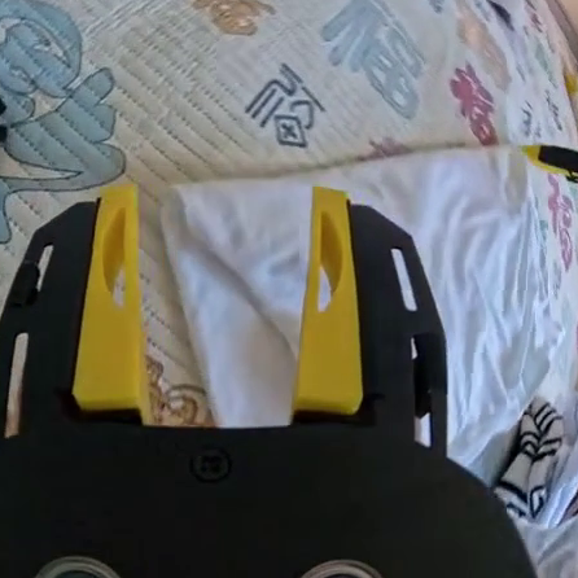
[INFO] depth of the white t-shirt near x=450, y=245: 354 mm
[INFO] camera-to-spot at x=246, y=338 distance: 233 mm
[INFO] real distance the spot at x=436, y=99 to the white t-shirt near x=450, y=245: 170 mm
[INFO] the spot at x=240, y=156 depth value: 225 mm
[INFO] depth at the spot at x=436, y=99: 368 mm
[INFO] depth to the spot at x=69, y=292: 76 mm
[INFO] real distance the spot at x=153, y=325 to the spot at x=240, y=156: 121 mm
